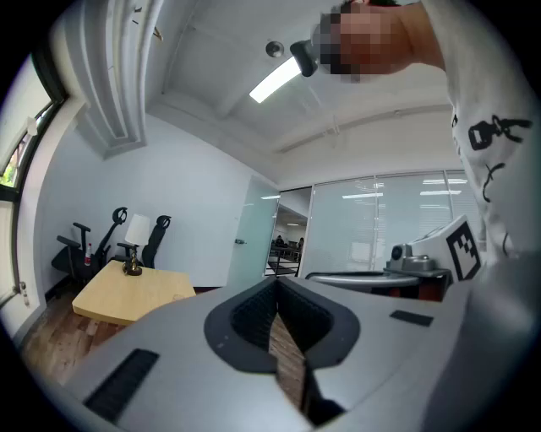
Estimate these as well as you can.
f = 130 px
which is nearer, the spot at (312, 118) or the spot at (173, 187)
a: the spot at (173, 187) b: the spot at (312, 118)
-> a: the spot at (173, 187)
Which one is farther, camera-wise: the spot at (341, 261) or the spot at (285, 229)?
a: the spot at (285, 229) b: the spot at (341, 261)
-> a: the spot at (285, 229)
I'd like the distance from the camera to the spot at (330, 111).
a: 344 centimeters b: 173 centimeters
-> b: 173 centimeters
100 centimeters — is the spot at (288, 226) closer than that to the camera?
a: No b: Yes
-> a: No
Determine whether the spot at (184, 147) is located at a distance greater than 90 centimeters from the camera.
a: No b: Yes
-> b: Yes
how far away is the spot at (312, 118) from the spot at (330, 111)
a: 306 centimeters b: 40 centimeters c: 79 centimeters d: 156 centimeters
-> b: 40 centimeters
